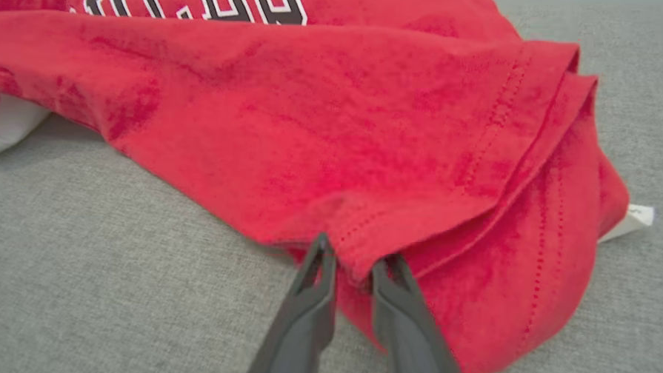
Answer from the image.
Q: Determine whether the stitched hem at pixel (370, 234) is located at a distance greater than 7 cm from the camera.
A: Yes.
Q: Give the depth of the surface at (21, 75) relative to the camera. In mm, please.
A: Estimated at 187 mm.
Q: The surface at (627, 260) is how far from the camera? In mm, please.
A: 126 mm, roughly.
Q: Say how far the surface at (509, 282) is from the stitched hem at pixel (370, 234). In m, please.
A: That's roughly 0.046 m.
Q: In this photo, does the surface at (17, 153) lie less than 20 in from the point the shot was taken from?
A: Yes.
